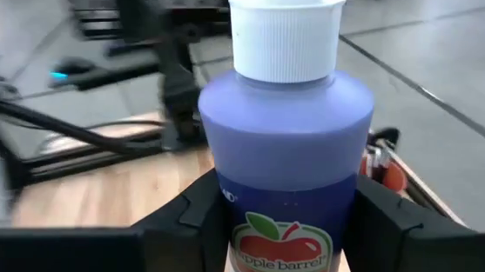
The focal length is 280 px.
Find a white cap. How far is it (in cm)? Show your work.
Pixel: (286, 28)
Endpoints: (232, 29), (339, 29)
Span in pixels = 339 - 232 = 107 px
Physical span ≈ 2.5 cm
Depth = focal length · physical span / span in pixels = 280 · 2.5 / 107 = 6.5 cm
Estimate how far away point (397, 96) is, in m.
2.243
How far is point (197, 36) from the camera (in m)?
0.263
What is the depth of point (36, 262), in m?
0.036
